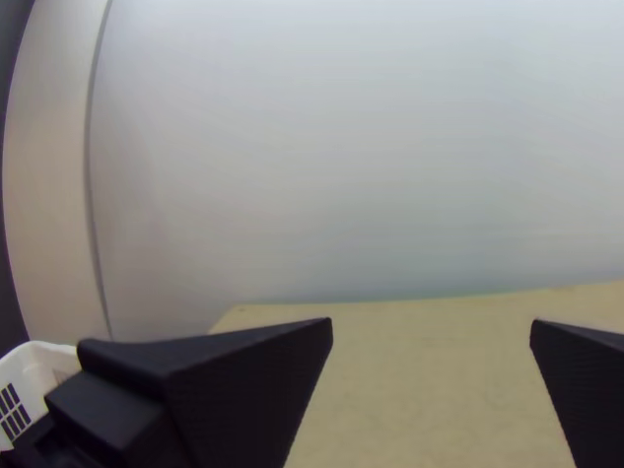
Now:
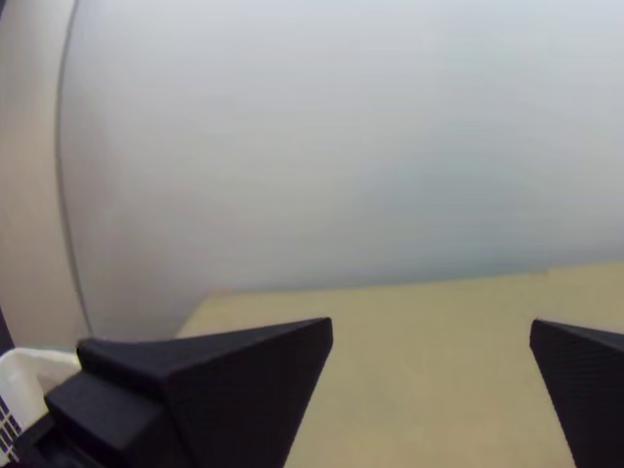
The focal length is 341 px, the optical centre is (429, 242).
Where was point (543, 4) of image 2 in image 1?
[562, 21]
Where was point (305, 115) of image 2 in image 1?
[331, 129]
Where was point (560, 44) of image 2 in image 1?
[579, 60]
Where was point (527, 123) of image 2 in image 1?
[550, 139]
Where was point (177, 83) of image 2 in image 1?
[205, 93]
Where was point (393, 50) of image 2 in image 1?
[418, 66]
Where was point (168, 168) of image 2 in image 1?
[193, 177]
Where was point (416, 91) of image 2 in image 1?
[440, 106]
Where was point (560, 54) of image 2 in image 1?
[580, 70]
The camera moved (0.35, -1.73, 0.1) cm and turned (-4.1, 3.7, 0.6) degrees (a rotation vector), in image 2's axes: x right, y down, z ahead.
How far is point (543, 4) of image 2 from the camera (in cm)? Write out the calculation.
Same point in image 1: (562, 21)
Lens distortion: too large to triangulate
Depth ≈ 52.0 cm
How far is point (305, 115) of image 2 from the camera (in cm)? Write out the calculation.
Same point in image 1: (331, 129)
Lens distortion: too large to triangulate
Depth ≈ 49.5 cm
